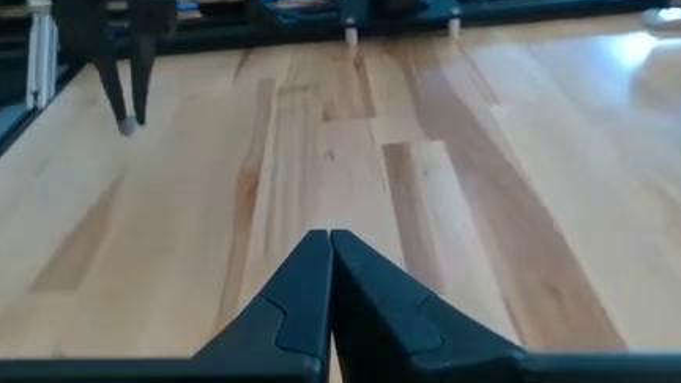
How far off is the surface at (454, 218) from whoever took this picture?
Approx. 0.308 m.

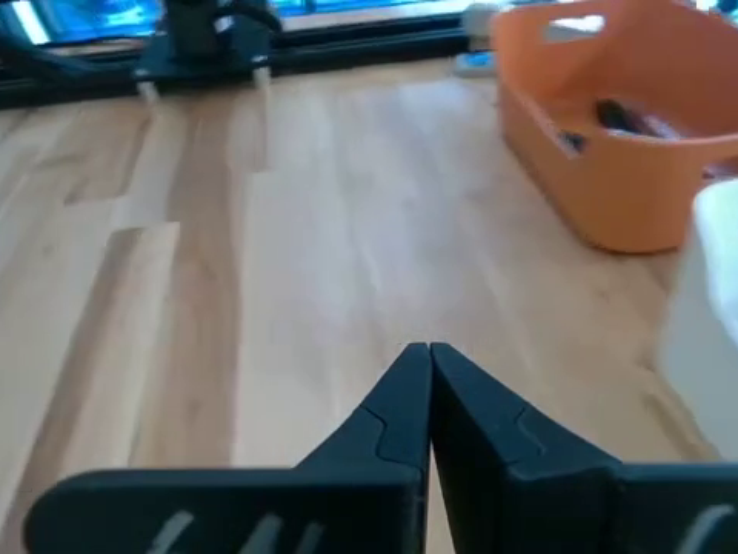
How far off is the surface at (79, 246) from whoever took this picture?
Approx. 0.318 m.

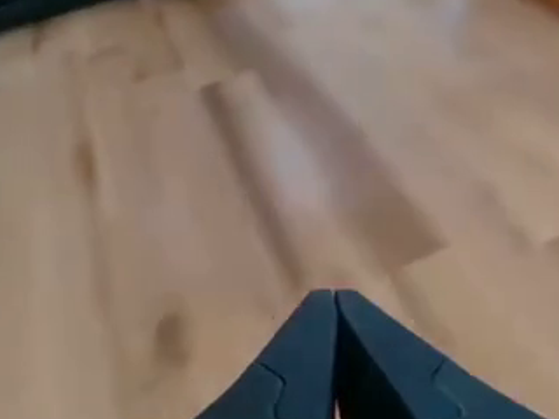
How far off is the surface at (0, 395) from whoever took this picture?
Approx. 0.274 m.

